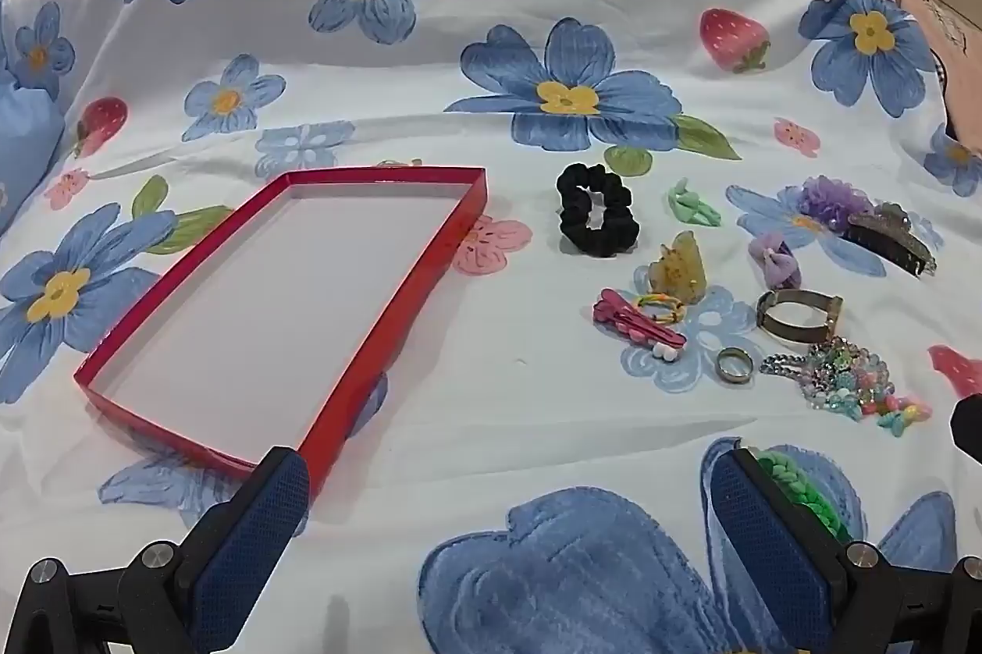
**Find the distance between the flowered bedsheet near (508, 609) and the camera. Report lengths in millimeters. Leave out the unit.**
148

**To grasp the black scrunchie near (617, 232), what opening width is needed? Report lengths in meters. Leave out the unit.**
0.052

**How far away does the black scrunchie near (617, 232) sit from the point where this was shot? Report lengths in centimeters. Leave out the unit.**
33.5

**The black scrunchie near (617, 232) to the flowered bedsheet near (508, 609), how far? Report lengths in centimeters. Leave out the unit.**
26.0

